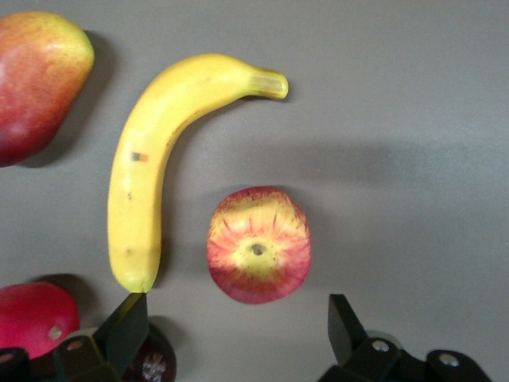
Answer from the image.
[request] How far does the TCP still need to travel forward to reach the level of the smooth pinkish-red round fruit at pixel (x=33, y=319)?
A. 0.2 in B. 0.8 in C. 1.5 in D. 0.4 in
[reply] C
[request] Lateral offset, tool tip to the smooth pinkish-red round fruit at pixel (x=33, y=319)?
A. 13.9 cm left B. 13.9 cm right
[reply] A
